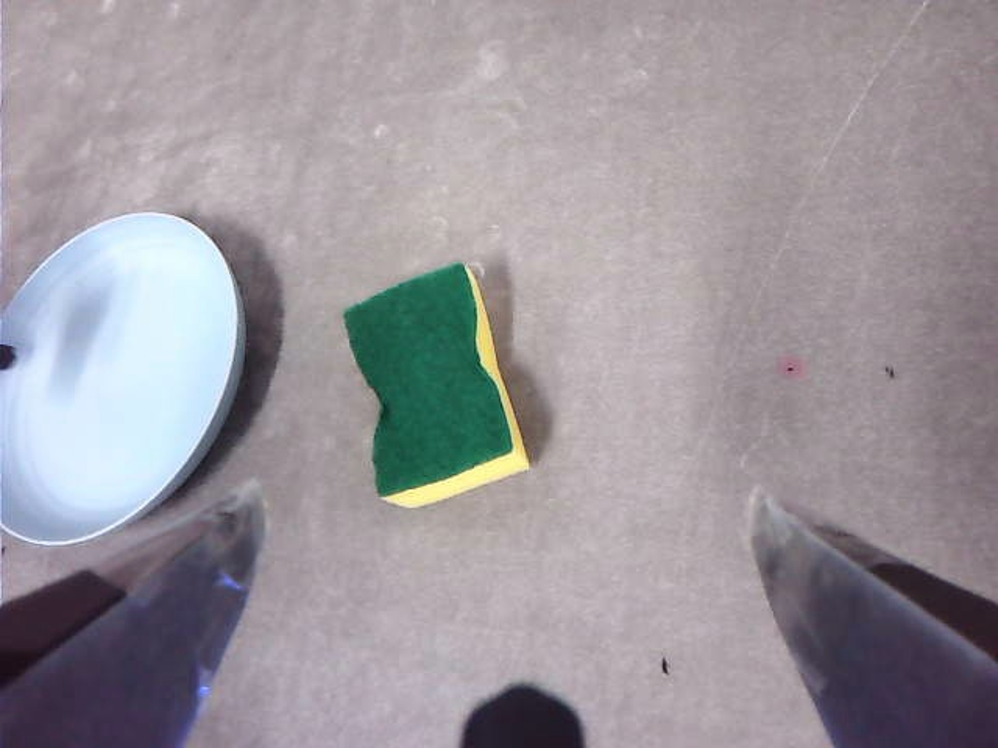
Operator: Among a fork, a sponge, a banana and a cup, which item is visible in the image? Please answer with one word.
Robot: Sponge
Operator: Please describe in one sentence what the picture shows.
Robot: The picture shows a green and yellow sponge lying on a greyish-brown surface beside a pale, round dish, with two gripper fingers visible at the lower edges.
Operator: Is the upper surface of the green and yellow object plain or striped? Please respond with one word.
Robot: Plain
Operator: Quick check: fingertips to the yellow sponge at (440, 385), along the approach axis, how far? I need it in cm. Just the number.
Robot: 17.9
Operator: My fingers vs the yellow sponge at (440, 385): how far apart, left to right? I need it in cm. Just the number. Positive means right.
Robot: -3.2
